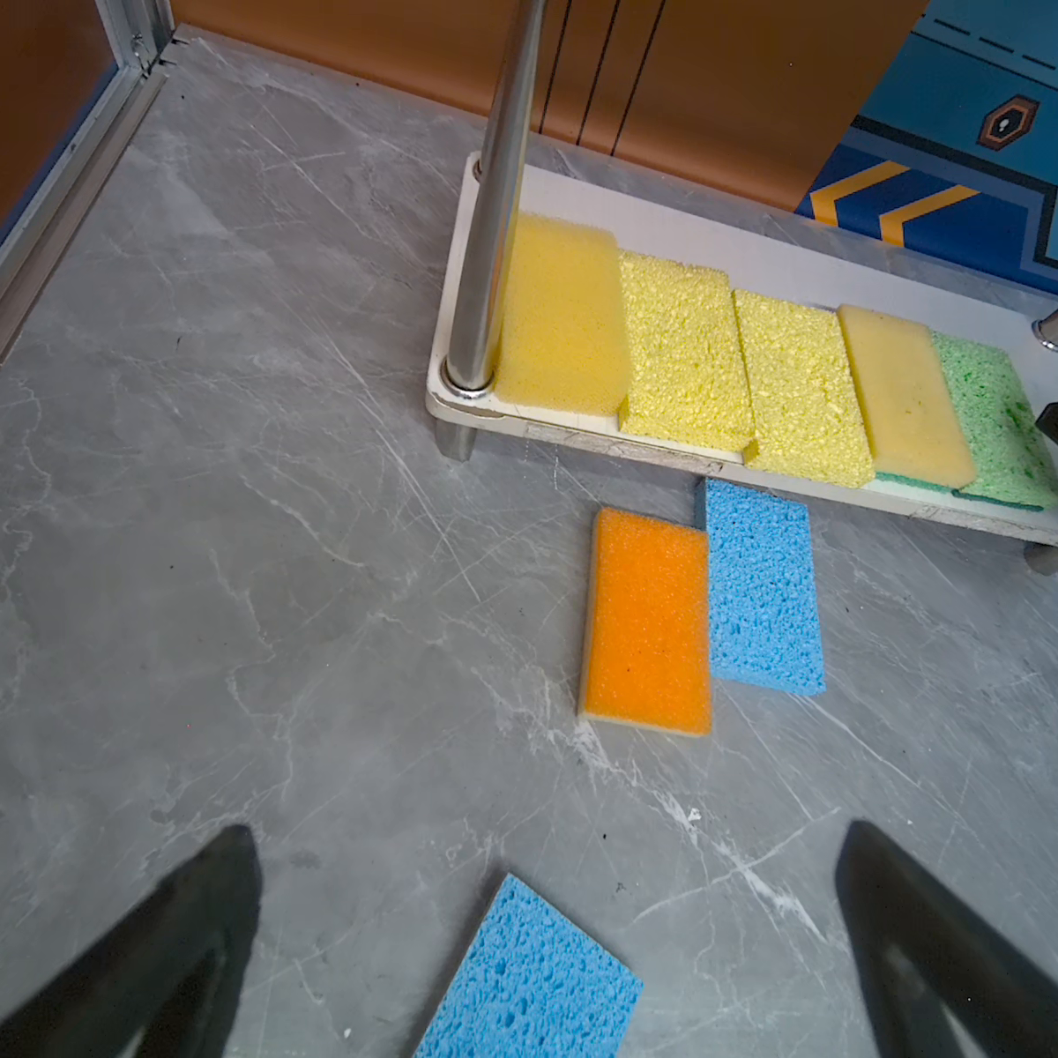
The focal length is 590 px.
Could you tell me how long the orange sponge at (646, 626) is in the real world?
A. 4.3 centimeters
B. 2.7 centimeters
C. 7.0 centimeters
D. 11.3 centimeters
D
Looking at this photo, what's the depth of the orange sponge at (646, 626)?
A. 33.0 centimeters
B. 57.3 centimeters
A
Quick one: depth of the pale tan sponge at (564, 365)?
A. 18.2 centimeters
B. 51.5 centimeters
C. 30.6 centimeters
C
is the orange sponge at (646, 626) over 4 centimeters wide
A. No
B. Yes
B
